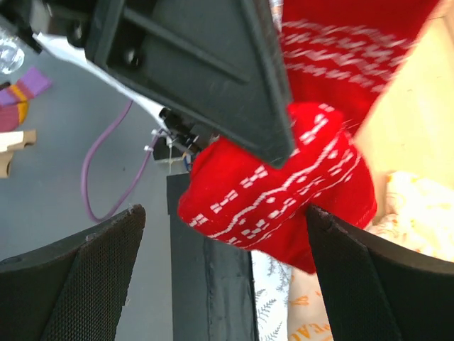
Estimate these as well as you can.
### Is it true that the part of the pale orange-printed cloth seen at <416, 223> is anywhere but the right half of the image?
no

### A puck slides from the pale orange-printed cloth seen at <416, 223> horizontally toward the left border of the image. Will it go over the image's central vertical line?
yes

